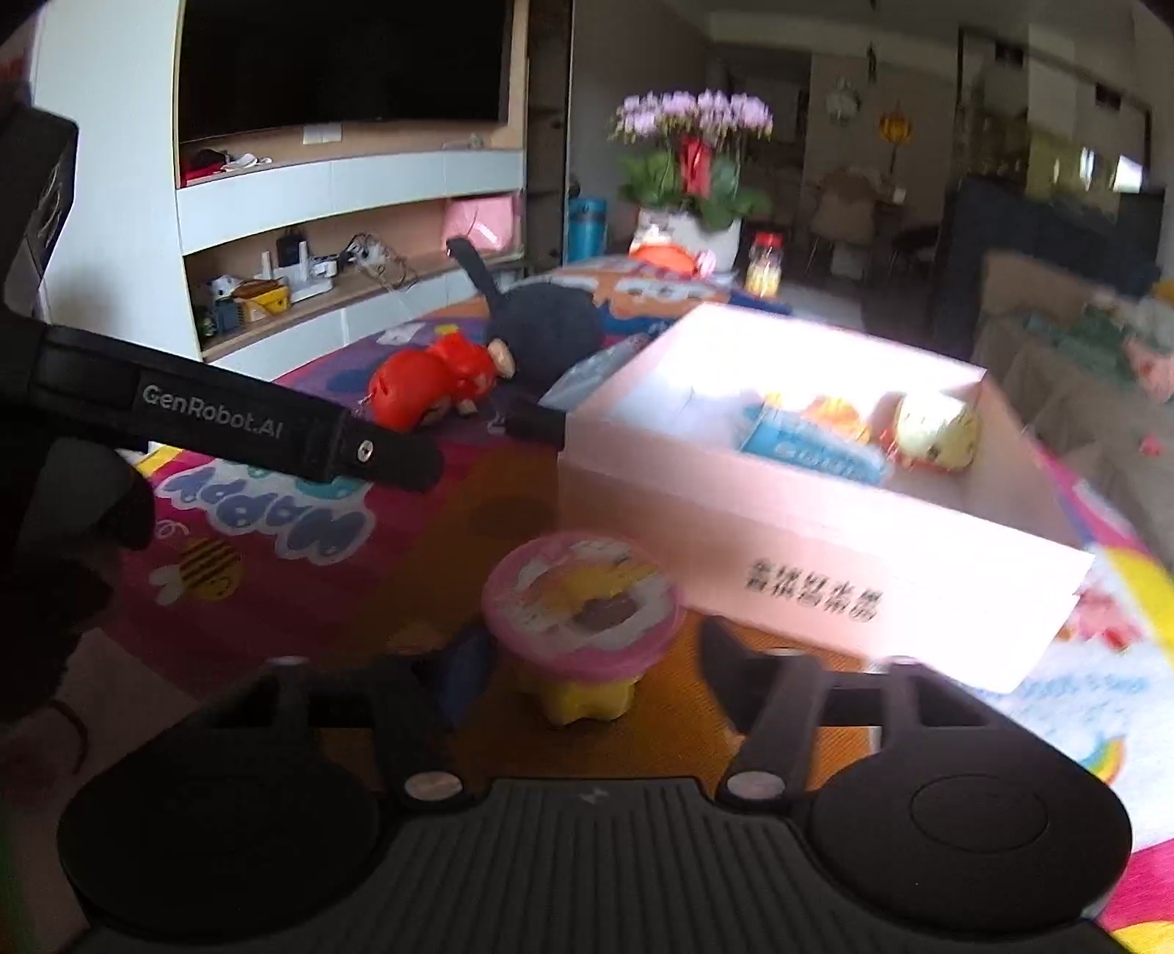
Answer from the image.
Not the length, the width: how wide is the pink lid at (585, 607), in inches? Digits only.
1.9
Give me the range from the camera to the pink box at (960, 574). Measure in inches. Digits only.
5.8
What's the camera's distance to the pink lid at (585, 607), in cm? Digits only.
13.2
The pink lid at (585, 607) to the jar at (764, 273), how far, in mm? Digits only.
1248
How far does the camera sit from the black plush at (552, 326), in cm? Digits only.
34.9
